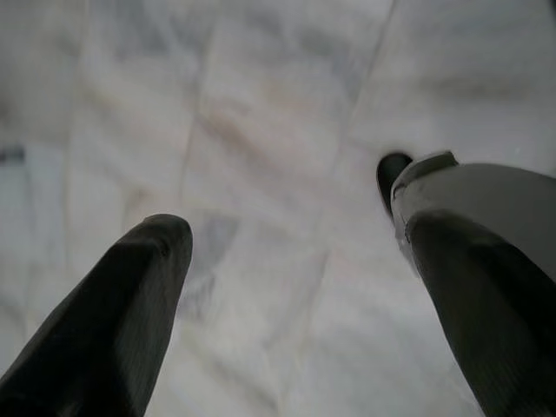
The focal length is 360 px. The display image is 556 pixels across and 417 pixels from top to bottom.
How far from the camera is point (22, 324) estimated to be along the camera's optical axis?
88.1cm

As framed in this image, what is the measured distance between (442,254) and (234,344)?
69.7 centimetres

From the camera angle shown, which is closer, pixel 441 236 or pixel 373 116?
pixel 441 236

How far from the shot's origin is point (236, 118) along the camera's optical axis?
2.039ft

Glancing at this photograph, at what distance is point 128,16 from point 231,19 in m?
0.223

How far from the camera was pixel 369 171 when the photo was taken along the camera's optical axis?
1.901 feet

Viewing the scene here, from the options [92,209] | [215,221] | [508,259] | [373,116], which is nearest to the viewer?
[508,259]

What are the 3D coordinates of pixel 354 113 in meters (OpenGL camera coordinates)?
(0.118, 0.155, -0.569)

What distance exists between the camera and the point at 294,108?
0.592 m

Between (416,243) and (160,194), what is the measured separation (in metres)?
0.666

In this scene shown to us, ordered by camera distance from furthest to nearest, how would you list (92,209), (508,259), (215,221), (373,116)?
(92,209), (215,221), (373,116), (508,259)

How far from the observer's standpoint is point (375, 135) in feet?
1.861

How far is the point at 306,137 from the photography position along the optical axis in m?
0.596

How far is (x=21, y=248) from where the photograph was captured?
0.851 meters

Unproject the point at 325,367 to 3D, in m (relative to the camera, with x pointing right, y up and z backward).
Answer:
(0.084, -0.301, -0.666)

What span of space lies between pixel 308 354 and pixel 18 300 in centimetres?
74.0

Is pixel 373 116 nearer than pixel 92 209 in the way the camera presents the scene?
Yes

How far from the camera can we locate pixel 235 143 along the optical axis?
0.631 metres

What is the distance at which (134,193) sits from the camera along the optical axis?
734 mm

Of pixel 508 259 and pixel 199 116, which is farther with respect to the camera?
pixel 199 116

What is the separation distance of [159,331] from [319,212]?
0.548 m

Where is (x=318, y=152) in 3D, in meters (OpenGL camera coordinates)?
(0.063, 0.095, -0.595)

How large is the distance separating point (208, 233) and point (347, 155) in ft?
0.990
